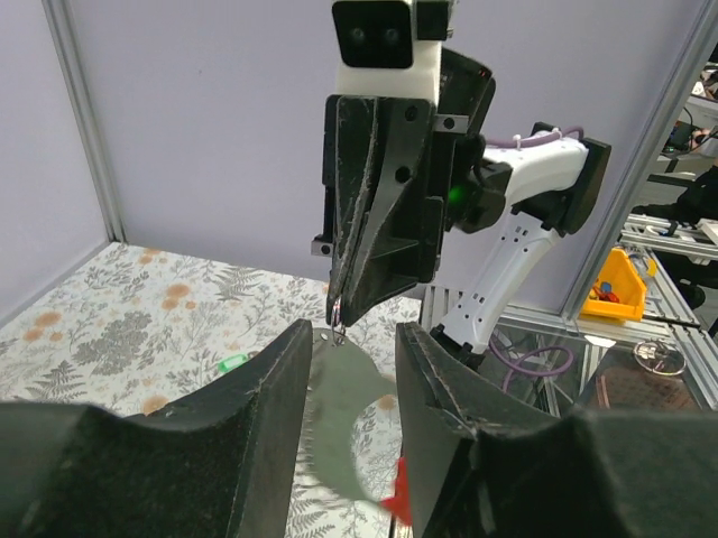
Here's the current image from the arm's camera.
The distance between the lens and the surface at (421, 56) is 23.6 centimeters.
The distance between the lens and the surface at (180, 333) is 76.9 centimeters.
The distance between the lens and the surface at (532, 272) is 87.8 centimeters.
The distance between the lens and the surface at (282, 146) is 83.5 centimeters.
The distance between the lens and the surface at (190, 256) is 102.9 centimeters.
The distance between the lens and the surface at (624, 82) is 66.9 centimeters.
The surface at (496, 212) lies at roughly 37.4 centimeters from the camera.
